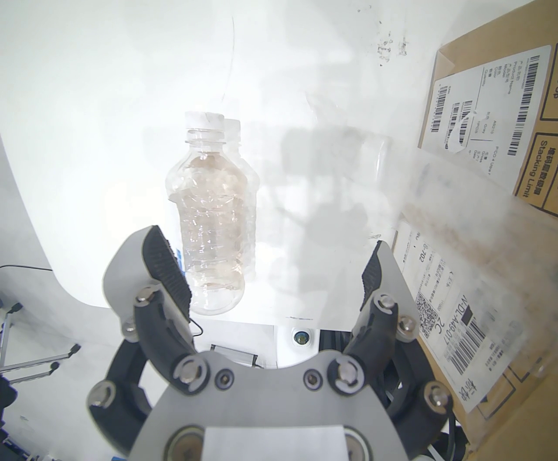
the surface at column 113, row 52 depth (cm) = 16.8
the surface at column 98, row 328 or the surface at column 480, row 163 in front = surface at column 480, row 163
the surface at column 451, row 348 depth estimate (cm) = 13.0
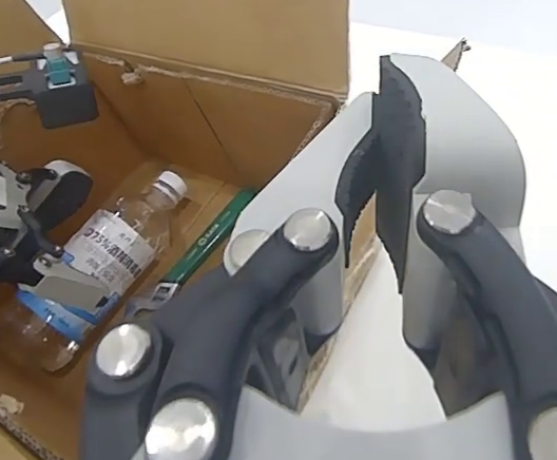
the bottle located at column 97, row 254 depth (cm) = 46.2
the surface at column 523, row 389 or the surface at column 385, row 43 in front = surface at column 523, row 389
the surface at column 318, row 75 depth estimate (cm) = 32.5
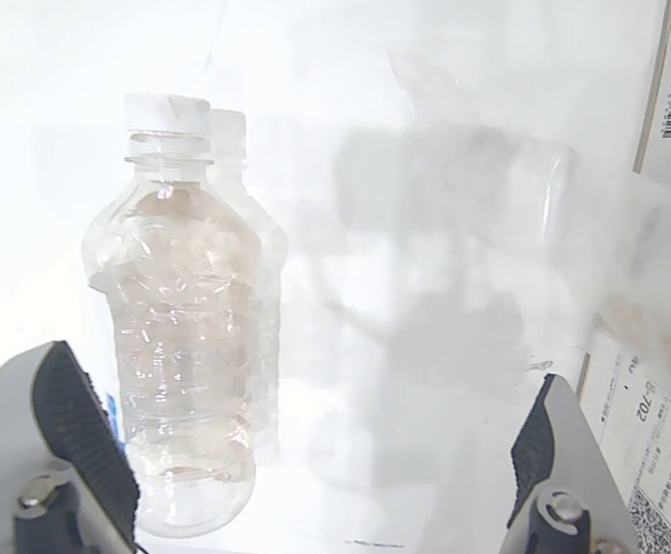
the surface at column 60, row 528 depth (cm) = 6.9
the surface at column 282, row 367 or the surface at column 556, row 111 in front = surface at column 556, row 111
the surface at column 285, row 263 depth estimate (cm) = 21.7
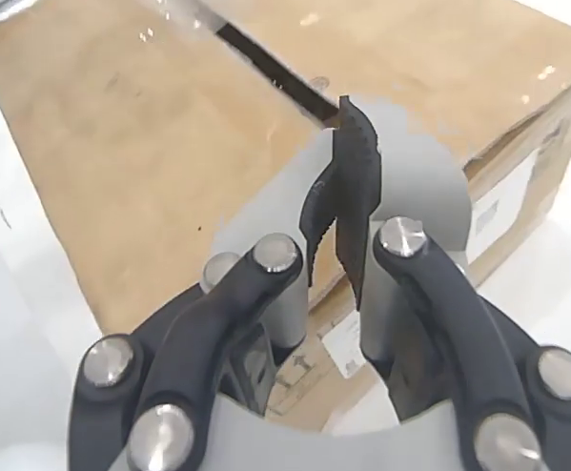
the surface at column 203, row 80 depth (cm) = 23.0
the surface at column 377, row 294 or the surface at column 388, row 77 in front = surface at column 377, row 294
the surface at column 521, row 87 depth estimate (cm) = 17.8
